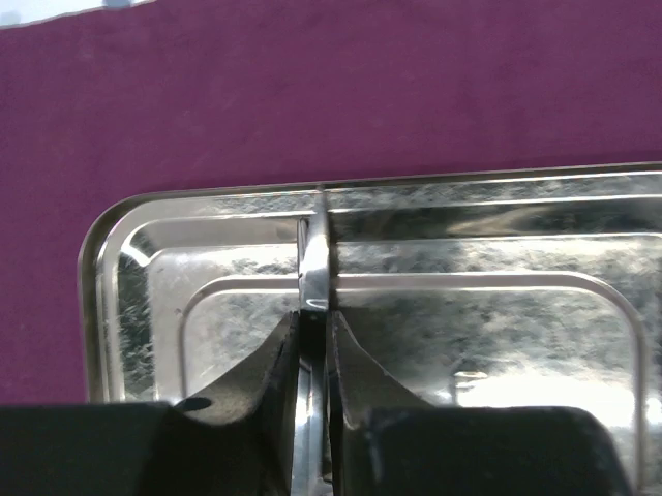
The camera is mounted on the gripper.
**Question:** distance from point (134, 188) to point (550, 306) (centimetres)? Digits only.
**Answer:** 16.3

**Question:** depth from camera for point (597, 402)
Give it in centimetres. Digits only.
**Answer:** 13.3

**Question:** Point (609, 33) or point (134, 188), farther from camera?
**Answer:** point (134, 188)

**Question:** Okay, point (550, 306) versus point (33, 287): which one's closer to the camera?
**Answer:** point (550, 306)

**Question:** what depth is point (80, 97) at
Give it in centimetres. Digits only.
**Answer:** 16.6

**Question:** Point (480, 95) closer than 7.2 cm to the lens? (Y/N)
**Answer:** N

